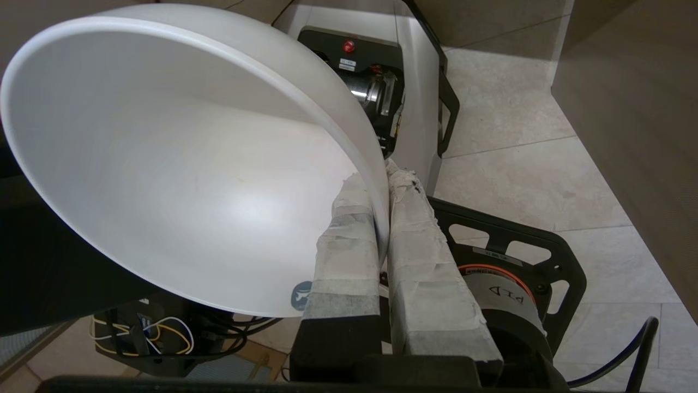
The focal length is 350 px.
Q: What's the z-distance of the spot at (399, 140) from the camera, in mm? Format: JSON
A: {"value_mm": 965}
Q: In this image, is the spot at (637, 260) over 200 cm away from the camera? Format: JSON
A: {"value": false}
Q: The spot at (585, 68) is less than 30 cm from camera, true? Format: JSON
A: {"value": false}
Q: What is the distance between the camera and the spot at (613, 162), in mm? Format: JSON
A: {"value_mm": 521}
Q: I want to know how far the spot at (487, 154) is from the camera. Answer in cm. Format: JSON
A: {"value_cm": 115.2}
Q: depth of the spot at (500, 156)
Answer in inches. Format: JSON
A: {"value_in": 45.0}
